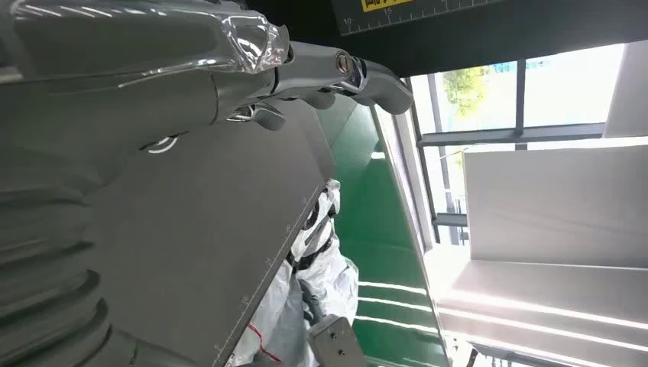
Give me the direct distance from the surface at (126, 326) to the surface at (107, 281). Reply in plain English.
Somewhere around 0.036 meters.
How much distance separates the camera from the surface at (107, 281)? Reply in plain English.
0.220 meters from the camera.
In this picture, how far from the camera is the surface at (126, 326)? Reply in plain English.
Approximately 0.230 meters.
